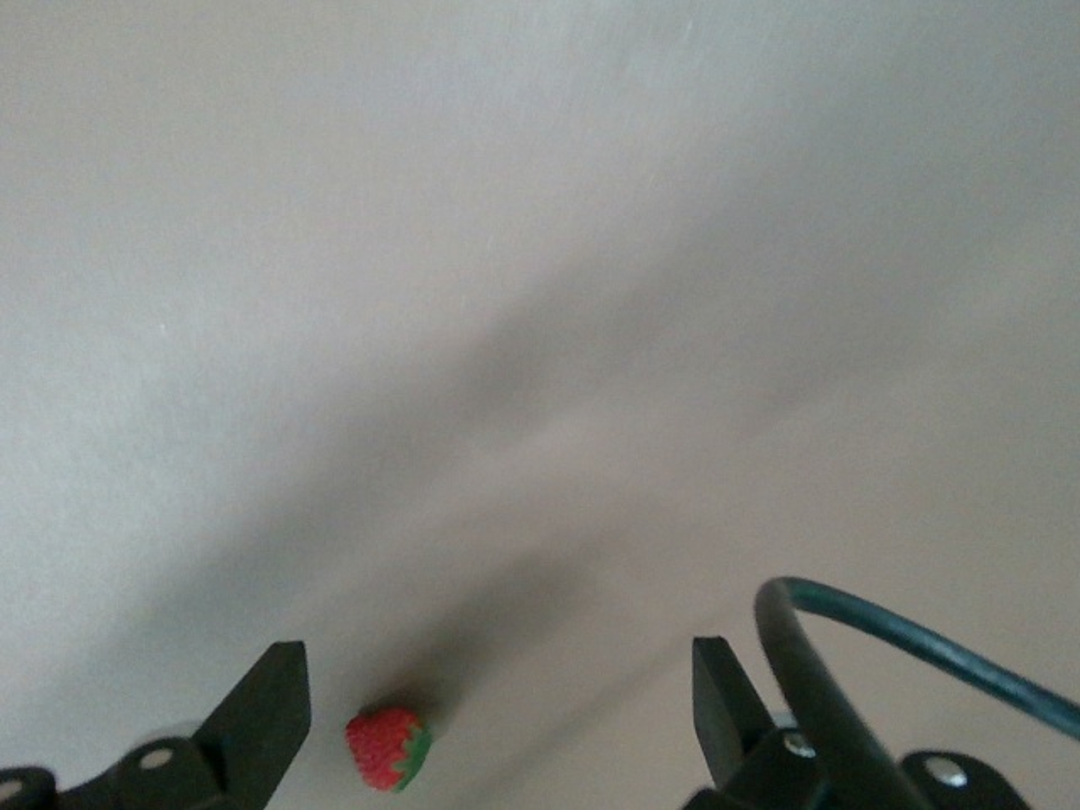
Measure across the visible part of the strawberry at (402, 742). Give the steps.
Actual size ≈ 3.4 cm
Edge pixels: (355, 762), (430, 731)
Size in the image = √((430 − 355)² + (762 − 731)²) = 81 px
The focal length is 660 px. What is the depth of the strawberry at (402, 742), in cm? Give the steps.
Distance = focal length × actual size / size in the image = 660 × 3.4 / 81 = 27.7 cm
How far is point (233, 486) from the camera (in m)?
0.253
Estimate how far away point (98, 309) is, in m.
0.227
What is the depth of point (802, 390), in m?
0.269
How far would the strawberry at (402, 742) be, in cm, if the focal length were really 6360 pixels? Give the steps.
Distance = focal length × actual size / size in the image = 6360 × 3.4 / 81 = 267.0 cm
